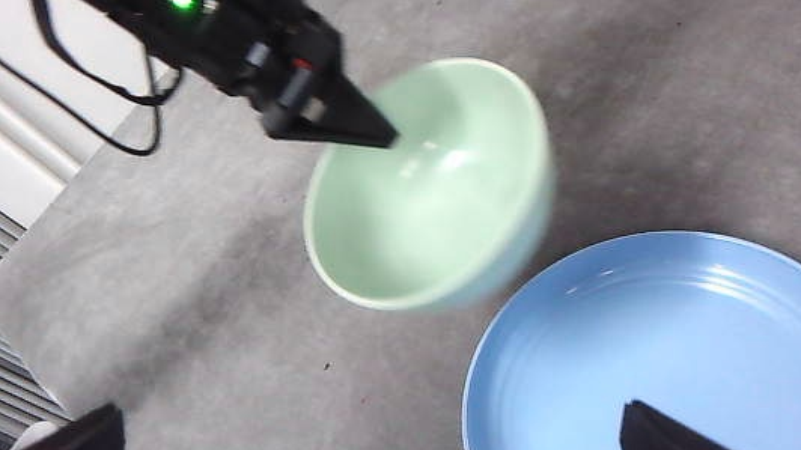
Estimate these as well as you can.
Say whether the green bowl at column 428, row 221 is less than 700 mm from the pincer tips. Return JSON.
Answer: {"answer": true}
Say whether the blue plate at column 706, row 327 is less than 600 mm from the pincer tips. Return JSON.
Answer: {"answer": true}
